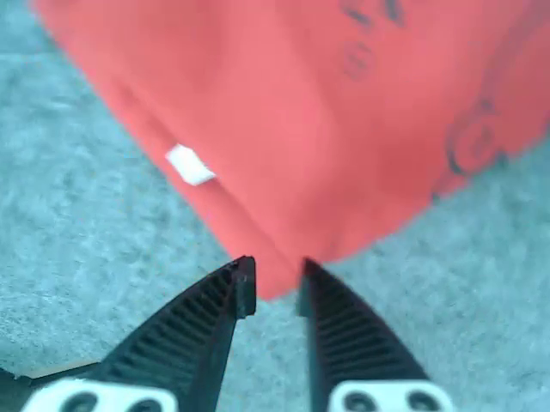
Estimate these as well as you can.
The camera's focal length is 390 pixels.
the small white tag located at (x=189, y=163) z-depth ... 0.18 metres
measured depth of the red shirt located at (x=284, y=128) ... 0.17 metres
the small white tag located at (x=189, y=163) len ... 0.02 metres
